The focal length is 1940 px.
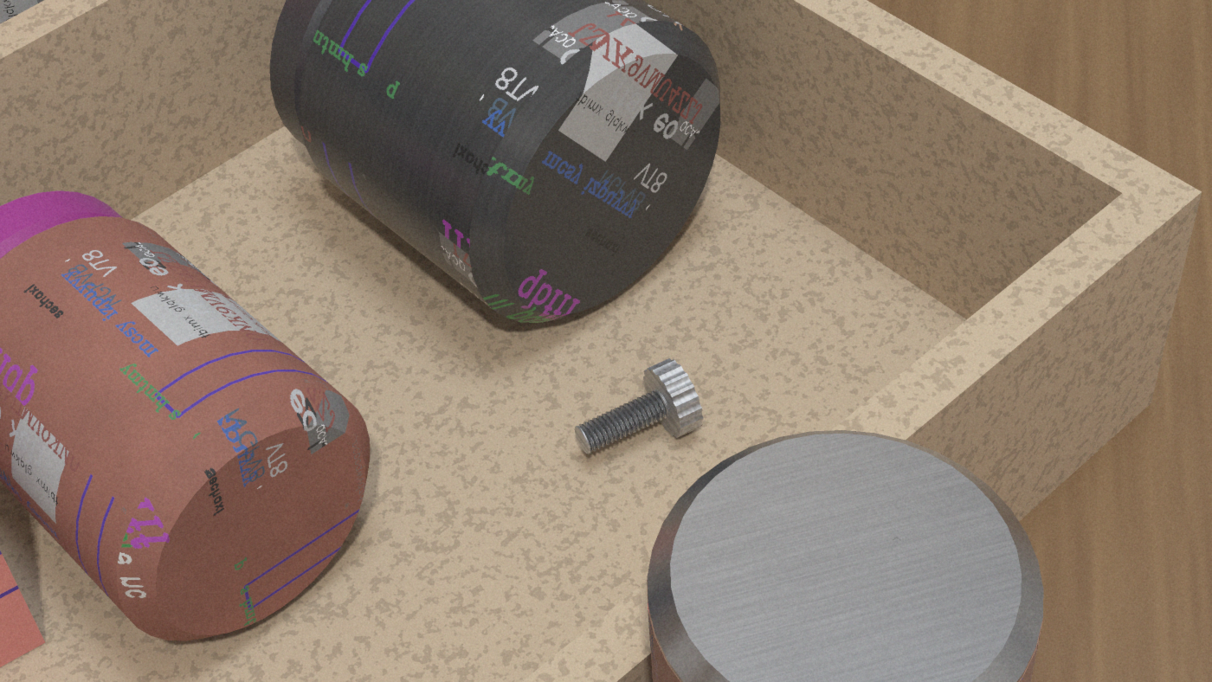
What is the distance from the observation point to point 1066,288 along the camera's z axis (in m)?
0.426

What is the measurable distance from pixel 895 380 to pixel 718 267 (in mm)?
132

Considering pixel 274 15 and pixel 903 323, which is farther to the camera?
pixel 274 15

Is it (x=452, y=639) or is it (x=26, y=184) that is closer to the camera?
(x=452, y=639)

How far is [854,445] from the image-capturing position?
34.0cm

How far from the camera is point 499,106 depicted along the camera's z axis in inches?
18.28

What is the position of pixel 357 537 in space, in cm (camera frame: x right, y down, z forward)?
(-6.2, 4.9, 48.0)

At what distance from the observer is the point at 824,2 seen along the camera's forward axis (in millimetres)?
496

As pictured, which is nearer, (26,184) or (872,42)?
(872,42)

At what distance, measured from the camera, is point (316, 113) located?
1.654 feet

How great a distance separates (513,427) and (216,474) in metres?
0.103

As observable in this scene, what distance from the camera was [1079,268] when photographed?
42.9cm

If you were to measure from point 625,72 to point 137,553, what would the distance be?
0.162 m

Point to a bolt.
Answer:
(658, 404)

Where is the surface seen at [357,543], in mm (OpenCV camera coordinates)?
(-61, 50, 479)

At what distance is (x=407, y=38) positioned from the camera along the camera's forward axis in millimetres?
483

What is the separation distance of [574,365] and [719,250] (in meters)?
0.057

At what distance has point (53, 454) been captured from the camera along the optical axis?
0.431 meters
